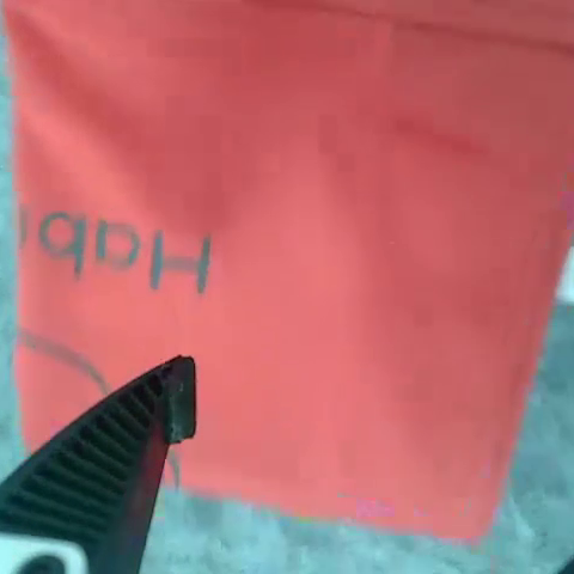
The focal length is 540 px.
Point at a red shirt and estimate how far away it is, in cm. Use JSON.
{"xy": [318, 179], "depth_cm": 15.8}
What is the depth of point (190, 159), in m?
0.161
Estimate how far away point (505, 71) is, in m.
0.143
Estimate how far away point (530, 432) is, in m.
0.176
